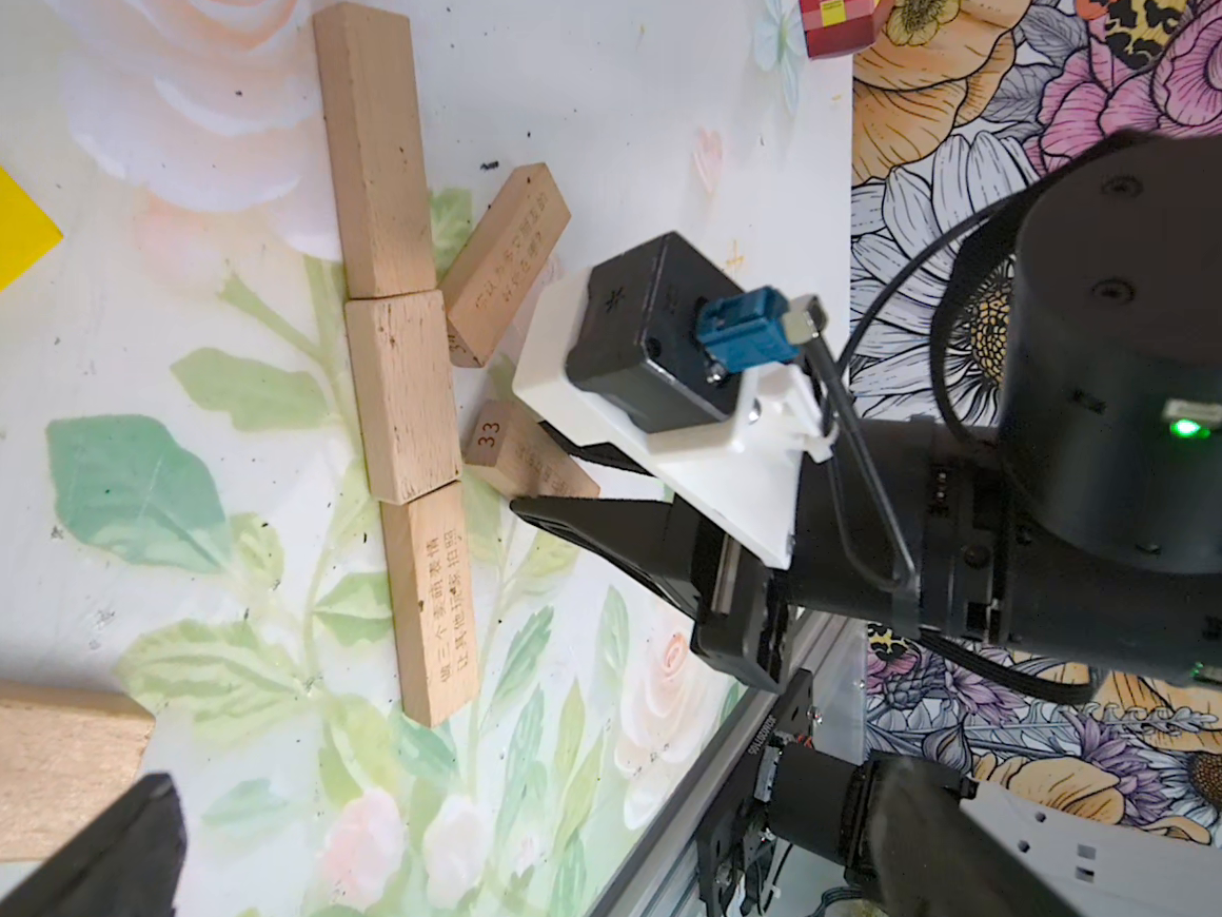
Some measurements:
<question>depth of the pale wood block at pixel x=424, y=525
Roughly is fine. Say it as you would aloud.</question>
<answer>twenty-three centimetres</answer>
<question>i wonder if the pale wood block at pixel x=424, y=525 is wider than 4.6 centimetres</question>
<answer>no</answer>
<question>What's the overall length of the pale wood block at pixel x=424, y=525? Roughly is fine. Say it as you would aloud.</question>
<answer>seven centimetres</answer>
